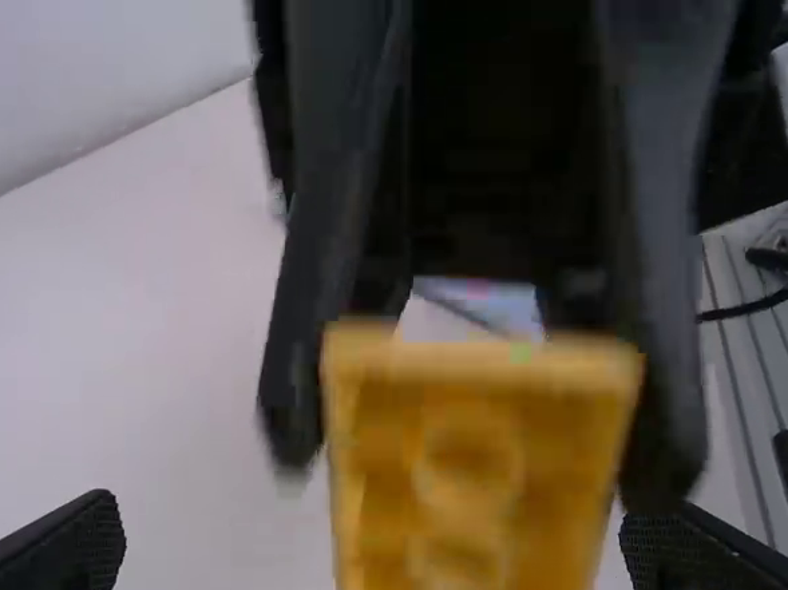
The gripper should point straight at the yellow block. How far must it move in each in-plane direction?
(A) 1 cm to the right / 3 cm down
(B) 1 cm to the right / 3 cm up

(B) 1 cm to the right / 3 cm up

